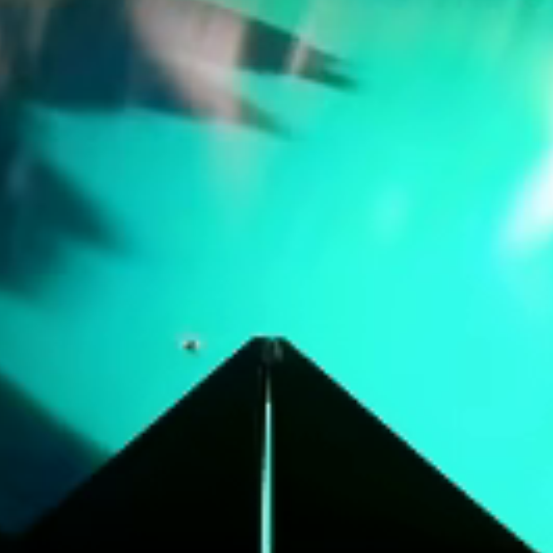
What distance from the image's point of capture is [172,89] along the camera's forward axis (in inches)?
15.84

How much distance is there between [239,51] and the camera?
0.397 m

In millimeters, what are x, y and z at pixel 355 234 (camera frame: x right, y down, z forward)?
(31, -16, 369)

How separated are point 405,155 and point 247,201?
0.215ft

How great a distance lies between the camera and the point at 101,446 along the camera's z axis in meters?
0.381

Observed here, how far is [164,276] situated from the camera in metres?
0.388

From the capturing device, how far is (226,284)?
38.0cm

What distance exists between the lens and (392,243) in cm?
36.4

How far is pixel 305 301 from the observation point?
37.0 cm

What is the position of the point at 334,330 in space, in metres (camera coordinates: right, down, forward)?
(0.022, 0.021, 0.364)

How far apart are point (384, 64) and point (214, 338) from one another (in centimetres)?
12.8

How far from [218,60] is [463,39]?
102mm

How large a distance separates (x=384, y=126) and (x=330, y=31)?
0.158 ft

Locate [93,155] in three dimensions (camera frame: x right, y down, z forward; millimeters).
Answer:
(-79, -52, 407)

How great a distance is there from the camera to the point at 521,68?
0.361 meters

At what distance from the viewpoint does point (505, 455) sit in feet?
1.111

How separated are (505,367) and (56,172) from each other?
0.674ft

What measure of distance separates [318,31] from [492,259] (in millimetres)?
119
